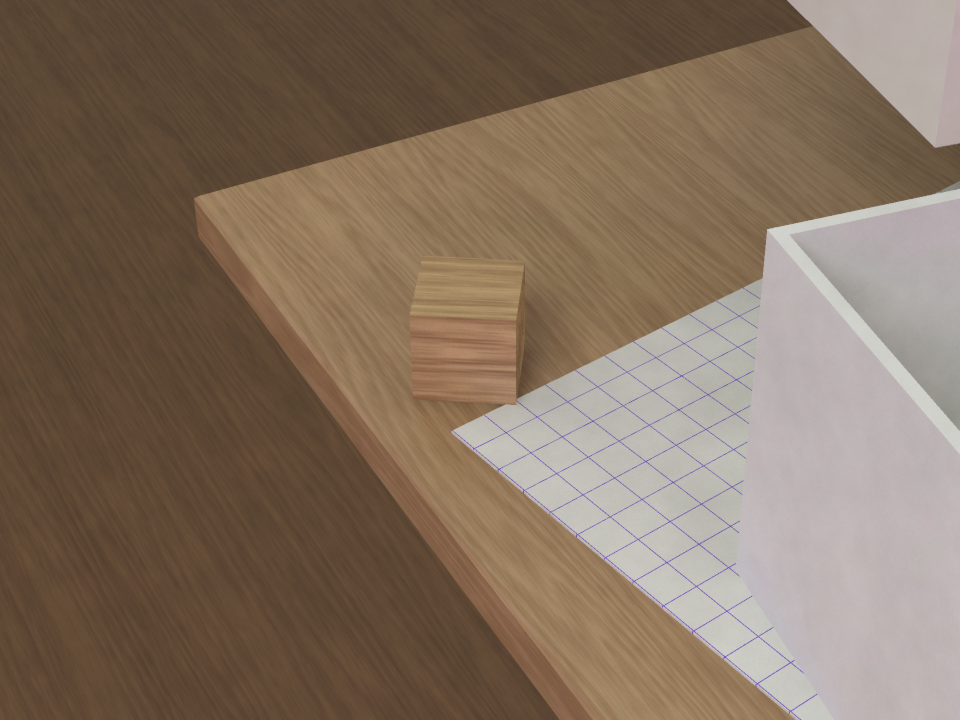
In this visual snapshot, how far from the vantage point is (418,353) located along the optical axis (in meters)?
0.873

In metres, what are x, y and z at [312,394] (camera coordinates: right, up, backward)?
(-0.174, -0.036, -1.978)

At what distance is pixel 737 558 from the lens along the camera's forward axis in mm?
791

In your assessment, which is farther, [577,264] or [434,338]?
[577,264]

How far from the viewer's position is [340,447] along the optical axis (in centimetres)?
190.9

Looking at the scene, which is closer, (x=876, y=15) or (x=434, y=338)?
(x=876, y=15)

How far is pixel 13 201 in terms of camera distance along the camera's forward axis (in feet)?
7.494

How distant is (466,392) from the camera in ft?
2.902

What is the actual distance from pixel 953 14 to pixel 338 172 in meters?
0.427

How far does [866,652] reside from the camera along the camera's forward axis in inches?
27.09

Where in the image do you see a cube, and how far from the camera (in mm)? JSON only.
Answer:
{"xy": [468, 330], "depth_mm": 863}

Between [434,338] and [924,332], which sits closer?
[924,332]

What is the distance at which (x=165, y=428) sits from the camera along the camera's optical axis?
6.353 ft

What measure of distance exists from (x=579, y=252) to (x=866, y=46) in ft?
0.790

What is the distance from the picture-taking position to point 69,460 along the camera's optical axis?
6.227ft

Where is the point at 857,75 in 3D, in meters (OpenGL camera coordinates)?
(0.225, 0.170, -1.135)

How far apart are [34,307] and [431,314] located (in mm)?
1334

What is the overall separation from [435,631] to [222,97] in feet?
3.337
